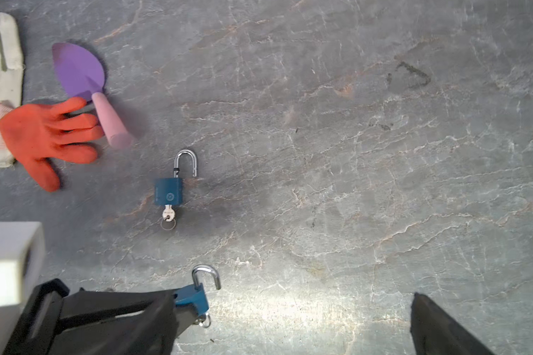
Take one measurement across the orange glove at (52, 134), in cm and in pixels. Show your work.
Real size ≈ 12.1 cm
Opposite edges: (19, 161), (78, 114)
Apparent size = √((78 − 19)² + (161 − 114)²) = 75 px
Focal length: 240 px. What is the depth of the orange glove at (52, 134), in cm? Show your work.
Depth = focal length × real size ÷ apparent size = 240 × 12.1 ÷ 75 = 38.7 cm
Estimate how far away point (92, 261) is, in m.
0.356
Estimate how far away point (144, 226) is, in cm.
34.3
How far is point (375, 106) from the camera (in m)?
0.293
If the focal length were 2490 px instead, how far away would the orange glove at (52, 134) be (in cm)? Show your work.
Depth = focal length × real size ÷ apparent size = 2490 × 12.1 ÷ 75 = 401.7 cm
